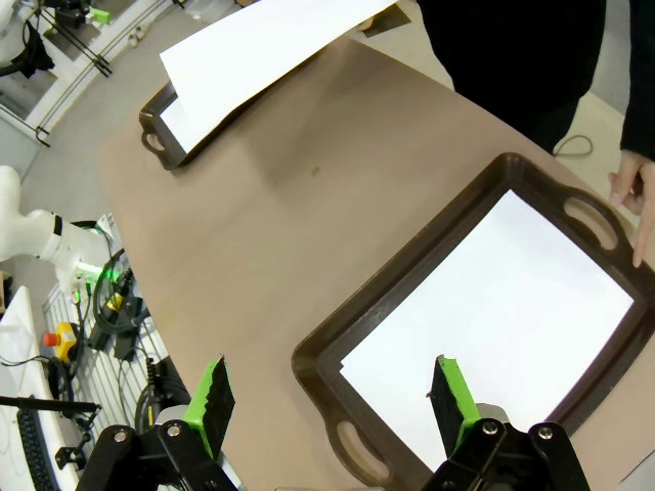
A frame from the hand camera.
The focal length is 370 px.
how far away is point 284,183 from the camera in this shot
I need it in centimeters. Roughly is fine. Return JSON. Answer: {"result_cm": 56}
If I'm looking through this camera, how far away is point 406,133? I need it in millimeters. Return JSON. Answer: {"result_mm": 509}
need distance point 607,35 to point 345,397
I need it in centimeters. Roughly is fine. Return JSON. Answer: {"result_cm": 231}
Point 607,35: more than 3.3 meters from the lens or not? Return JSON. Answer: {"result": false}
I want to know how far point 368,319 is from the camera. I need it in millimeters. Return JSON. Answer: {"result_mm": 434}
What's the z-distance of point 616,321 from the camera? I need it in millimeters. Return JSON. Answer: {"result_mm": 327}
